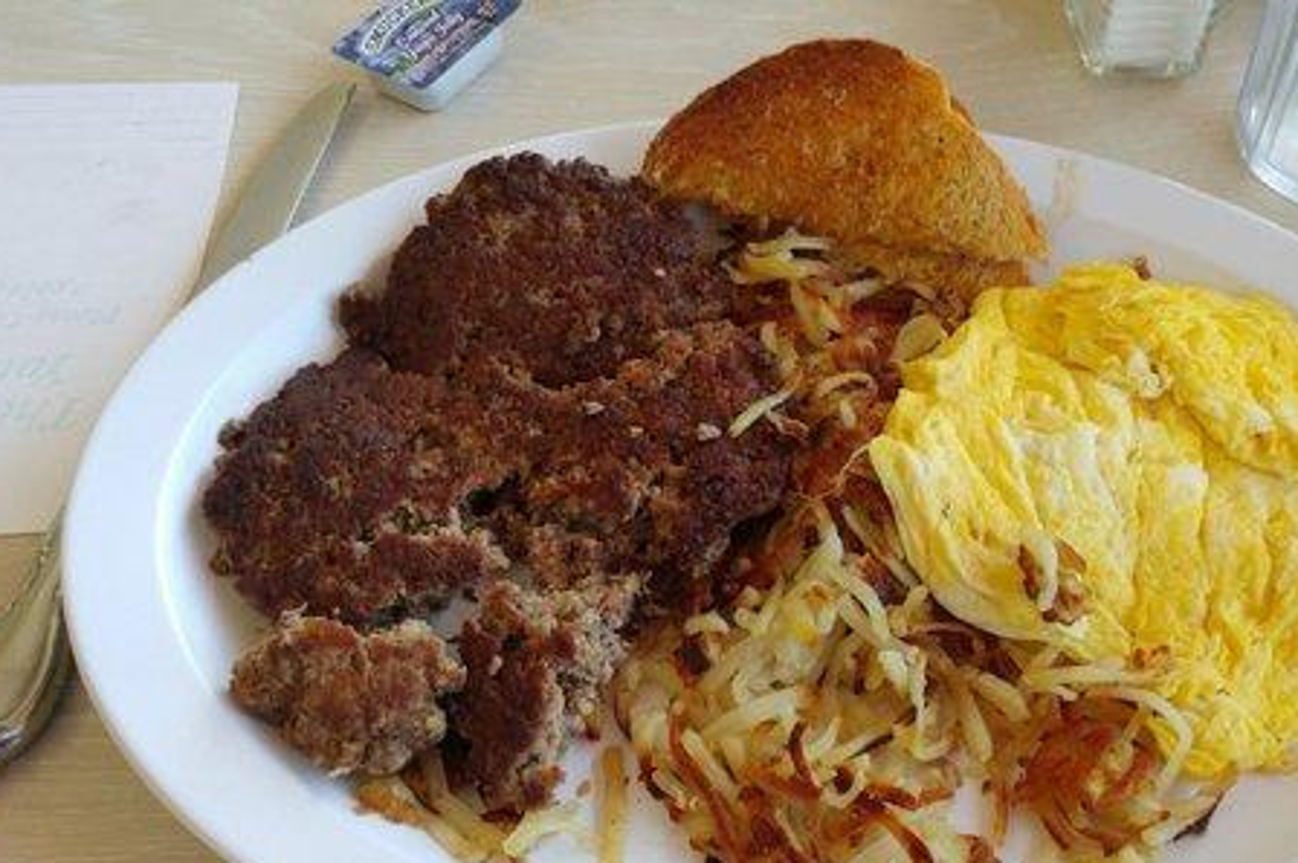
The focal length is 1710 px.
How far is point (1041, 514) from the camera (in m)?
0.34
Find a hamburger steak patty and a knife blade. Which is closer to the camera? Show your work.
Hamburger steak patty: pixel (493, 470), depth ≈ 33.1 cm
Knife blade: pixel (276, 183), depth ≈ 41.6 cm
Depths: 33.1 < 41.6
Answer: hamburger steak patty
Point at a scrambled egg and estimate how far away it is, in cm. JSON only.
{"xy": [1154, 496], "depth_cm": 34.2}
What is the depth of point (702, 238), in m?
0.38
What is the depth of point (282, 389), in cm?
34.0
